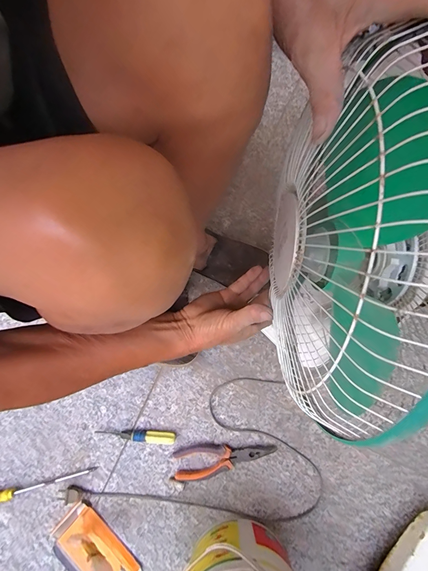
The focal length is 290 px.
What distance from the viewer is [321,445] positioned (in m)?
0.522

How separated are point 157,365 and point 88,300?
42.9cm

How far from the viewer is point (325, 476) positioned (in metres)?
0.509

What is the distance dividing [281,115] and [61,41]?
599mm

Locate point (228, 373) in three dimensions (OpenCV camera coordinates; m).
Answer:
(0.027, 0.170, 0.560)

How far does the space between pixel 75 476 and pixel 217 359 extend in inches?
12.89

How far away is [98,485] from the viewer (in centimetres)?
51.8

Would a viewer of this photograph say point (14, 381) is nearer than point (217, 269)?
Yes

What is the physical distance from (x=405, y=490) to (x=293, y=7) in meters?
0.673

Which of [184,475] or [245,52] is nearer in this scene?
[245,52]

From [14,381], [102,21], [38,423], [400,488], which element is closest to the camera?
[102,21]

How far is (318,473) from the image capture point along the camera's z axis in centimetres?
51.1

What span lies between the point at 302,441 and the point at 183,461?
21.9cm

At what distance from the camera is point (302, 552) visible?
1.577 ft

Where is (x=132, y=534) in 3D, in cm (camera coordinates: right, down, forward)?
(-14.1, 42.8, 49.9)

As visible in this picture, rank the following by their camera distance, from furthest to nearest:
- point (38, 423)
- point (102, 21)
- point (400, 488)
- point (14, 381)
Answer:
point (38, 423) > point (400, 488) > point (14, 381) > point (102, 21)

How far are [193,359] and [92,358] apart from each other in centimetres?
28.3

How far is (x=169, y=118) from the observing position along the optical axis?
19.2cm

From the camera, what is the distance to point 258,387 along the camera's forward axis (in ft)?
1.807

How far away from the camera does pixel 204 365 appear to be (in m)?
0.564

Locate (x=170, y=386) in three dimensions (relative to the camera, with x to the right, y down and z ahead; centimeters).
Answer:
(-8.4, 19.3, 55.8)

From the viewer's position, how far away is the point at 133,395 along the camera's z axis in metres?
0.557

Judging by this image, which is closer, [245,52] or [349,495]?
[245,52]
